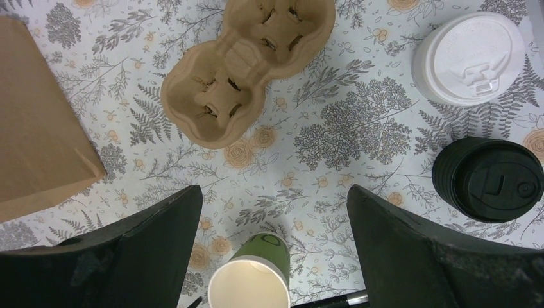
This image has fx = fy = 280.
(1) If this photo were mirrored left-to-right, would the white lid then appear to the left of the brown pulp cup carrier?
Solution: yes
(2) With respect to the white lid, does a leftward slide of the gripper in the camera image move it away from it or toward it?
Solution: away from it
